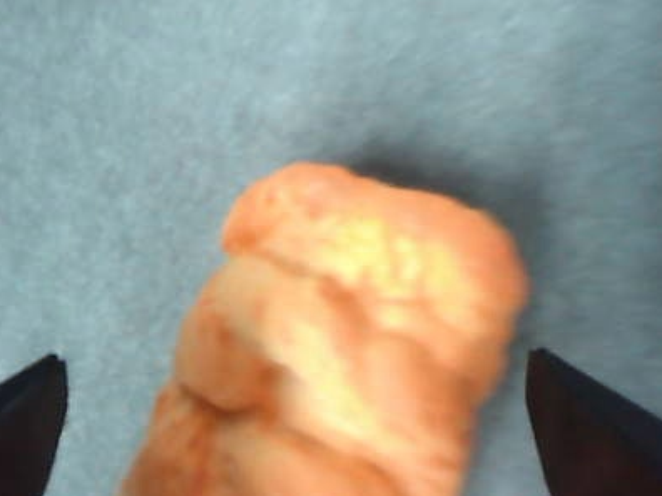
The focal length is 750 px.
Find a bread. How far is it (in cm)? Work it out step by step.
Pixel: (333, 383)
Edges: (173, 362), (466, 471)
Apparent span = sqrt((466 - 173)^2 + (471 - 362)^2) = 313 px
Real span: about 5.3 cm
Depth = focal length * real span / apparent span = 750 * 5.3 / 313 = 12.7 cm
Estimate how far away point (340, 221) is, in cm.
12.9
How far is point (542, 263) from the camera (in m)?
0.158
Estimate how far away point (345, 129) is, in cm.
16.8
